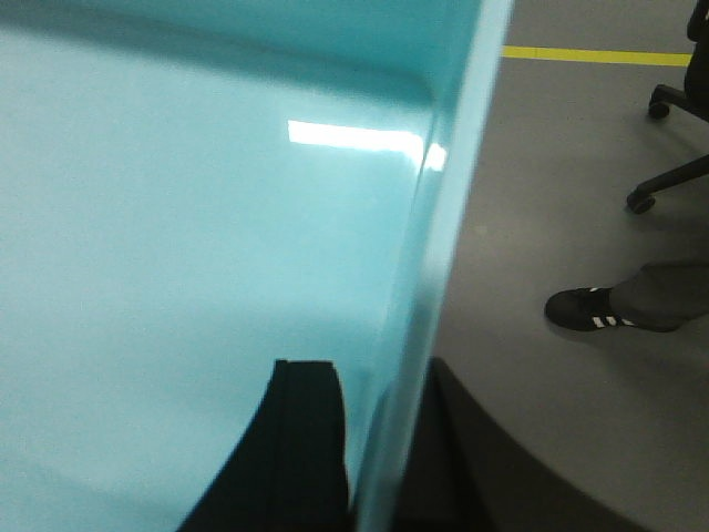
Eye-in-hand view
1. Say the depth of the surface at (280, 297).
187 millimeters from the camera.
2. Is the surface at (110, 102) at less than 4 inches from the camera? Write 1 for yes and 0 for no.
0
